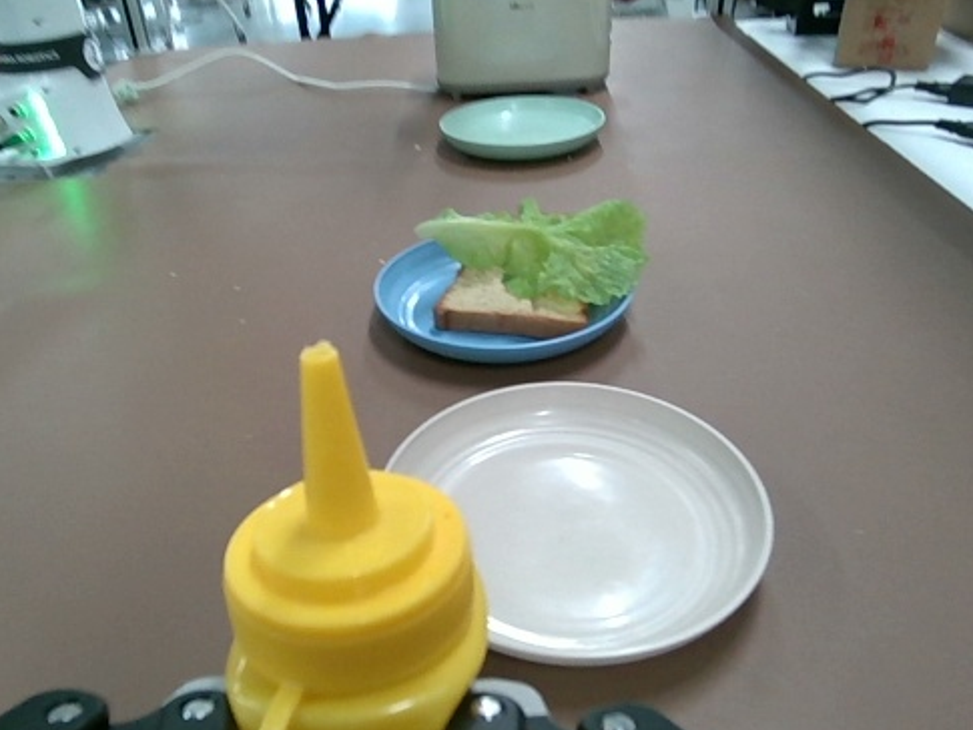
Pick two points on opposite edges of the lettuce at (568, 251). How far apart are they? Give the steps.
Real size ~ 14.8 cm
Opposite edges: (445, 249), (644, 253)
Size in the image = sqrt((644 - 445)**2 + (253 - 249)**2) = 199 px
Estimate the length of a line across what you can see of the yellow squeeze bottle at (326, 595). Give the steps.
Real size ~ 3.8 cm
Opposite edges: (225, 595), (484, 595)
Size in the image = 484 - 225 = 259 px
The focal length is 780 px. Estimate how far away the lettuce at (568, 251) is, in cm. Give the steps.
Distance from the camera = focal length * real size / size in the image = 780 * 14.8 / 199 = 58.0 cm
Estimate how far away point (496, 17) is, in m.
1.055
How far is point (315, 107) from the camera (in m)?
1.155
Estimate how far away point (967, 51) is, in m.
1.199
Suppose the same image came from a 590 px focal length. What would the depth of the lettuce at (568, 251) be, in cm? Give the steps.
Distance from the camera = focal length * real size / size in the image = 590 * 14.8 / 199 = 43.9 cm
